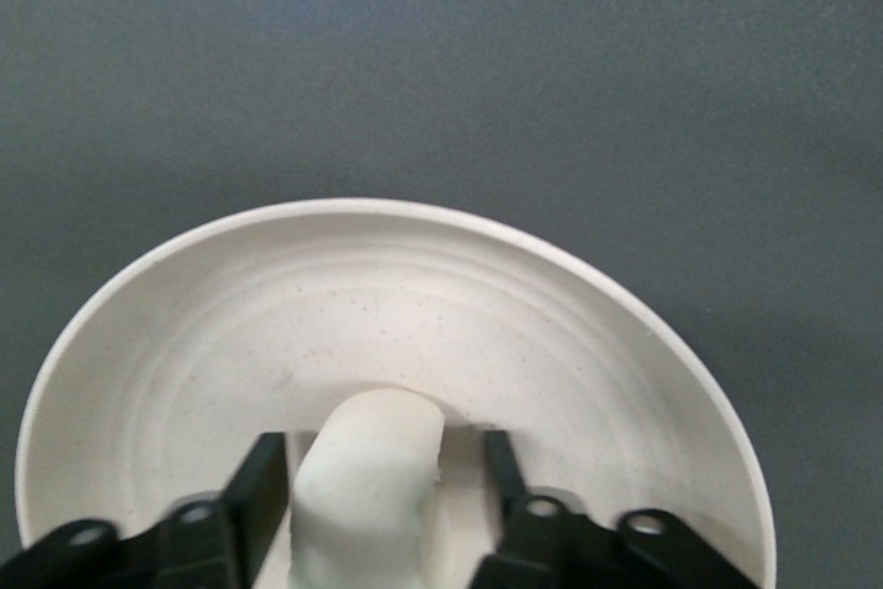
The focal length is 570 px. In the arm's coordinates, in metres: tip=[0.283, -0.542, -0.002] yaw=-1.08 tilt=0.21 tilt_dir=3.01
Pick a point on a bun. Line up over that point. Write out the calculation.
Bun: pixel (366, 496)
Spot straight below the gripper: (385, 483)
Error right in the picture ≈ 0.001 m
Error up in the picture ≈ 0.020 m, after correcting for the viewing angle (in raw pixels, the point is below the landing spot)
Picture right, in the arm's axes = (cos(yaw), sin(yaw)) = (cos(-1.08), sin(-1.08)) = (0.471, -0.882)
Picture up, in the arm's axes = (-sin(yaw), cos(yaw)) = (0.882, 0.471)
Move = error right · picture right + error up · picture up = 0.001 · (0.471, -0.882) + 0.020 · (0.882, 0.471) = (0.018, 0.009) m
Target = tip + move = (0.283, -0.542) + (0.018, 0.009) = (0.301, -0.533) m
Distance to move = √(0.018² + 0.009²) = 0.02012 m
Lined up already (within 0.02 m)? 0.02012 ≥ 0.02, so no
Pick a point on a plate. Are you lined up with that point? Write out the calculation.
Plate: pixel (388, 295)
Spot straight below the gripper: (385, 483)
Error right in the picture ≈ 0.002 m
Error up in the picture ≈ 0.057 m
Picture right, in the arm's axes = (cos(yaw), sin(yaw)) = (cos(-1.08), sin(-1.08)) = (0.471, -0.882)
Picture up, in the arm's axes = (-sin(yaw), cos(yaw)) = (0.882, 0.471)
Move = error right · picture right + error up · picture up = 0.002 · (0.471, -0.882) + 0.057 · (0.882, 0.471) = (0.051, 0.025) m
Target = tip + move = (0.283, -0.542) + (0.051, 0.025) = (0.334, -0.517) m
Distance to move = √(0.051² + 0.025²) = 0.057 m
Lined up (within 0.02 m)? 0.057 ≥ 0.02, so no
